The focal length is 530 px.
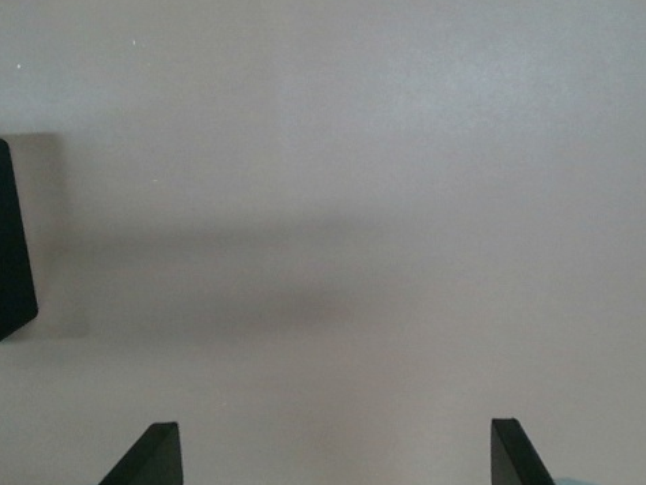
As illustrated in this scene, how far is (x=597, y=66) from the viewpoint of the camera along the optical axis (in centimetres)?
55.7

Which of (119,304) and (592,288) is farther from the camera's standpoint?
(119,304)

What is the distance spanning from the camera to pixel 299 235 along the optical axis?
634 millimetres

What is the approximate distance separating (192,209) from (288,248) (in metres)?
0.122

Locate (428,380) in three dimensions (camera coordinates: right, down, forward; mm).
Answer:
(132, 173, 651)

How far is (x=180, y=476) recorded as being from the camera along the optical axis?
159 mm

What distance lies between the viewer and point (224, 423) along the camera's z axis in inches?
27.33

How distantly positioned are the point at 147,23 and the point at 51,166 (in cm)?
20.6

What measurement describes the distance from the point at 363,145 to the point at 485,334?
0.273m

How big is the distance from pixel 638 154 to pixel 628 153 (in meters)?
0.011

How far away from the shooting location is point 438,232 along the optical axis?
61.4 cm

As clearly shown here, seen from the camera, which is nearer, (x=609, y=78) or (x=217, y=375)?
(x=609, y=78)

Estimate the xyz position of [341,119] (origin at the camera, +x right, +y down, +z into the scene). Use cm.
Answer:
(2.2, -14.1, 60.2)

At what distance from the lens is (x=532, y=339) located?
625 millimetres

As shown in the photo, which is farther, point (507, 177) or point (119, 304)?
point (119, 304)

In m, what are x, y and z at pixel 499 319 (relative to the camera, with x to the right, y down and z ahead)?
(0.214, 0.094, 0.625)

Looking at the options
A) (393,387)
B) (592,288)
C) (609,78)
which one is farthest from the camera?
(393,387)

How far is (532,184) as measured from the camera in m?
0.590

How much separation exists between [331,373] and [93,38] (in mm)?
483

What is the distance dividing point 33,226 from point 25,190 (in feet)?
0.148

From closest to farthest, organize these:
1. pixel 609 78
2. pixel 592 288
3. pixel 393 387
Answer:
pixel 609 78, pixel 592 288, pixel 393 387

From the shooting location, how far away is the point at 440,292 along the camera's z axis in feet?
2.058

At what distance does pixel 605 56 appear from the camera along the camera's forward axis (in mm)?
554
